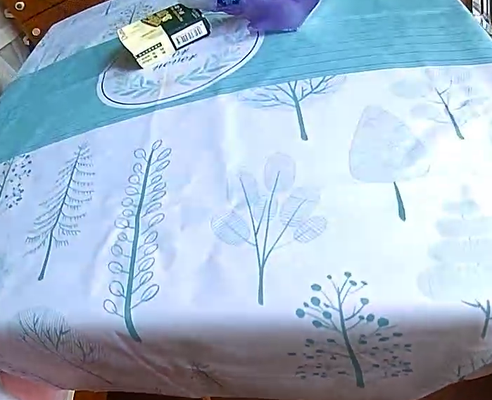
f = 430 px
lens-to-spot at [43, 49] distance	67 centimetres
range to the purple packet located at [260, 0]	45 centimetres
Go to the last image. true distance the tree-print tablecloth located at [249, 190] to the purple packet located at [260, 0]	26 centimetres
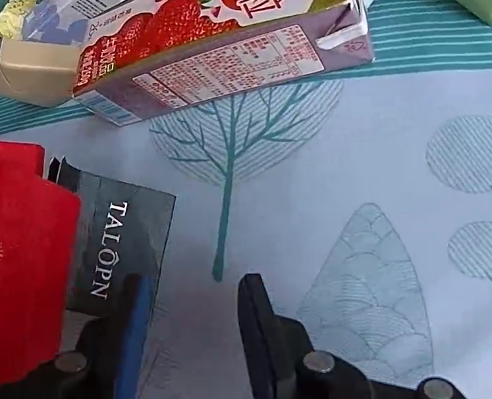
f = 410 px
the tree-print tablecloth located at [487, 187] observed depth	12 centimetres
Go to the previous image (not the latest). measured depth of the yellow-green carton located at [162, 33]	46 centimetres
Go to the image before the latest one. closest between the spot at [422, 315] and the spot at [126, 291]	The spot at [422, 315]
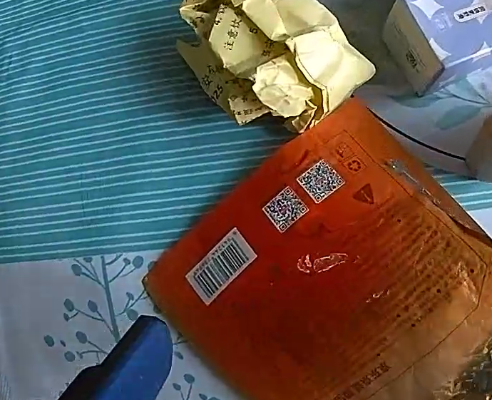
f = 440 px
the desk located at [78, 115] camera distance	20 centimetres
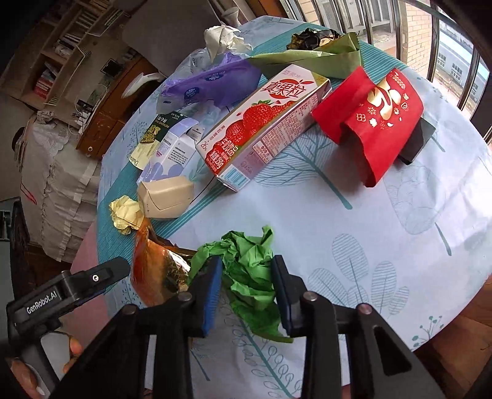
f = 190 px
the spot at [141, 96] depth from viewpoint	92 centimetres
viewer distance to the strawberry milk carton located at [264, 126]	14 centimetres
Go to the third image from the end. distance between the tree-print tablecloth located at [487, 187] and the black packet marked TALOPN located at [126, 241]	13 centimetres
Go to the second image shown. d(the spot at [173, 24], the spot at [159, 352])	14 centimetres
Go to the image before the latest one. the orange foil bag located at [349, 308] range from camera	16 centimetres
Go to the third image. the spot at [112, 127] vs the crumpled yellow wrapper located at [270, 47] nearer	The crumpled yellow wrapper located at [270, 47]
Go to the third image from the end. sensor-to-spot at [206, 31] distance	14 centimetres
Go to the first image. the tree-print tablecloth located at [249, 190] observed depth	31 centimetres
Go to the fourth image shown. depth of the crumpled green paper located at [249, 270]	11 centimetres
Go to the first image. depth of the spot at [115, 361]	30 centimetres
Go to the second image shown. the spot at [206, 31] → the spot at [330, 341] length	12 centimetres
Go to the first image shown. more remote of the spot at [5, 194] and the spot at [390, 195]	The spot at [5, 194]
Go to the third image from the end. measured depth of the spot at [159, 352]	16 centimetres
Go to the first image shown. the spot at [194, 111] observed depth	39 centimetres
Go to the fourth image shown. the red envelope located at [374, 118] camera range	9 centimetres
